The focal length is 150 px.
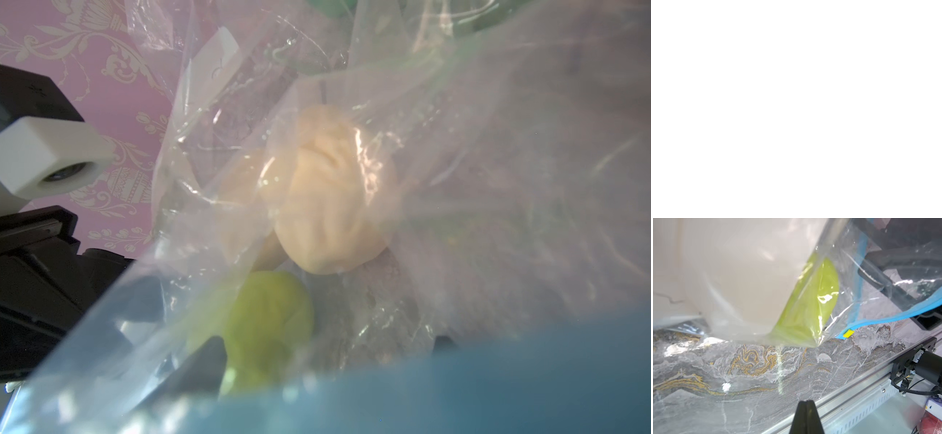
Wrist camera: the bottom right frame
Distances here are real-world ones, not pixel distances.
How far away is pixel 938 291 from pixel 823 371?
0.166 metres

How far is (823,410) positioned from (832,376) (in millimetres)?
64

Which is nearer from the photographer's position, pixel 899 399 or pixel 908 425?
pixel 899 399

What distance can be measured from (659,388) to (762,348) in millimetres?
85

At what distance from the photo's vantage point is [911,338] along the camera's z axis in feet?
1.144

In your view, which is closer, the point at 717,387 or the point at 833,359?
the point at 717,387

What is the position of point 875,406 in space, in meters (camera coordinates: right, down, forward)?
(0.188, 0.182, 0.363)

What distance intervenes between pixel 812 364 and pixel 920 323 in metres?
0.131

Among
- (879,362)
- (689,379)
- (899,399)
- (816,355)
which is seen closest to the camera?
(689,379)

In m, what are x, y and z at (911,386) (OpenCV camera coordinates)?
(0.338, 0.169, 0.437)

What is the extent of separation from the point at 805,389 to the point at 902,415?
1.637 ft

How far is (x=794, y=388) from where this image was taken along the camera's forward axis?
208 mm

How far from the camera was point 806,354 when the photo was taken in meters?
0.199

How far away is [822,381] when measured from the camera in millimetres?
234

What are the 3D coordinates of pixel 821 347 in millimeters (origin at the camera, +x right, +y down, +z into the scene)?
(34, 27, 208)

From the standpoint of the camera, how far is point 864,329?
243 mm

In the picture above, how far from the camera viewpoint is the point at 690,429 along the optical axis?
0.515 feet

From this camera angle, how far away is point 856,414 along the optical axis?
1.066ft

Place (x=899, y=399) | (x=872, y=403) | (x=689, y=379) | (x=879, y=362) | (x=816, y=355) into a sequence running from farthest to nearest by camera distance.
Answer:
(x=899, y=399)
(x=872, y=403)
(x=879, y=362)
(x=816, y=355)
(x=689, y=379)

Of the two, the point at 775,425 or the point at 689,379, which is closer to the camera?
the point at 689,379

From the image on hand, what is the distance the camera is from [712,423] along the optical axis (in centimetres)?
16.6

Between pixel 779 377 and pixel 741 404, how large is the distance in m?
0.049

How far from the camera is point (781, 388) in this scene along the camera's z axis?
0.646 feet
